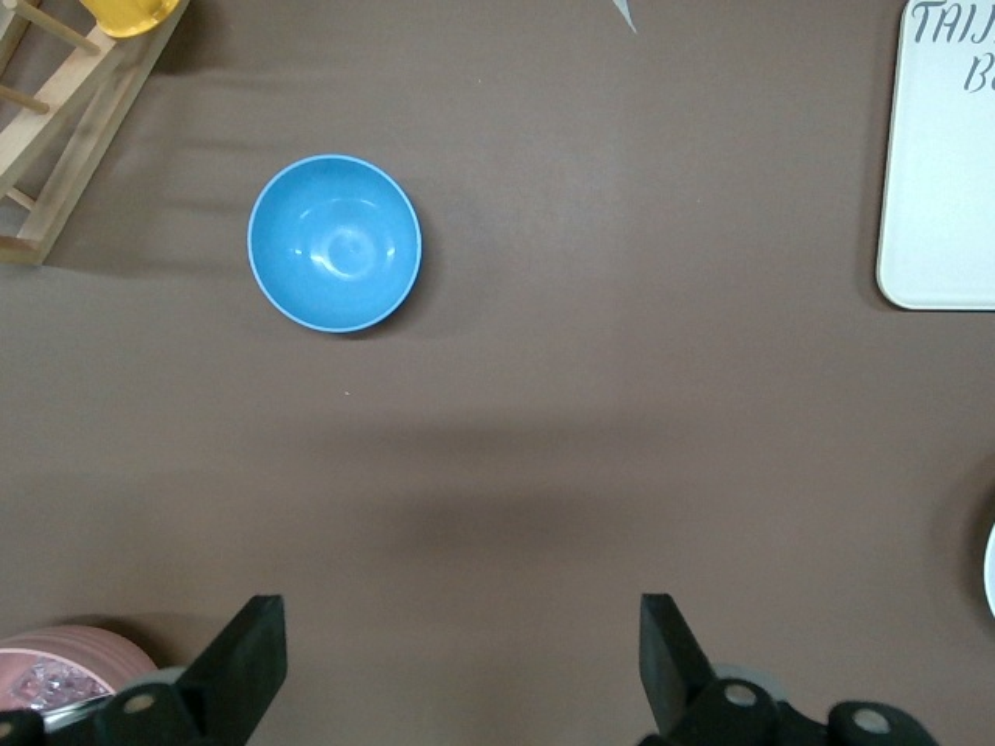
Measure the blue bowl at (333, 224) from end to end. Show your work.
Physical size ≈ 13.5 cm
Edges: (334, 156), (334, 331)
Size in pixels = 331 − 156 = 175 px
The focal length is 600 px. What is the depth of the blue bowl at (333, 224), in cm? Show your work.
Depth = focal length × physical size ÷ size in pixels = 600 × 13.5 ÷ 175 = 46.3 cm
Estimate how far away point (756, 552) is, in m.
0.552
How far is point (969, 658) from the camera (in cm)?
56.6
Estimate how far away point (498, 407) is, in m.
0.533
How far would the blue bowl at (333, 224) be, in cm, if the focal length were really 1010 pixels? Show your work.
Depth = focal length × physical size ÷ size in pixels = 1010 × 13.5 ÷ 175 = 77.9 cm
